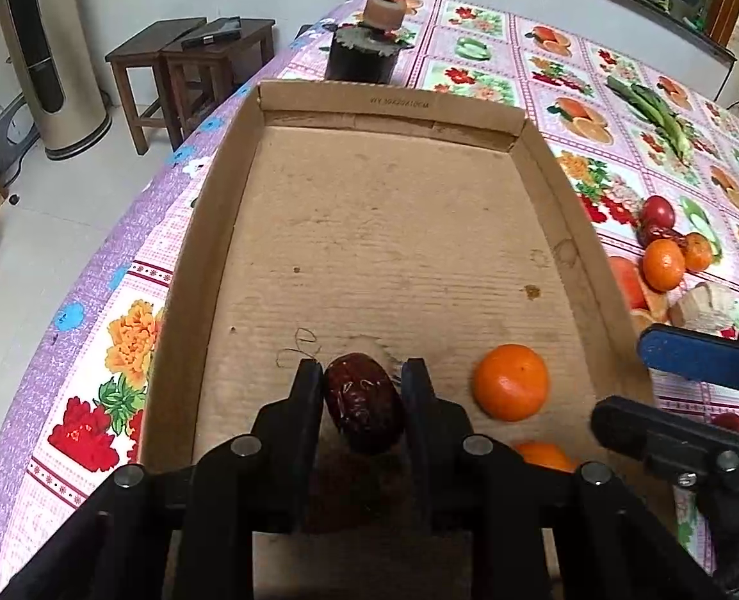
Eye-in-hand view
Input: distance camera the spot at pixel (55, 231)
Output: approximately 1.113 metres
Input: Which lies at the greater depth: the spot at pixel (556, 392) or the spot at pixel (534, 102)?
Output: the spot at pixel (534, 102)
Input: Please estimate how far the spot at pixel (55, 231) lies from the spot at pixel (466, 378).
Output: approximately 1.554 metres
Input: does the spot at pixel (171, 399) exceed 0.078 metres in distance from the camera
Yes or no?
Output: yes
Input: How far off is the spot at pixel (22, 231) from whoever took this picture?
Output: approximately 1.093 metres
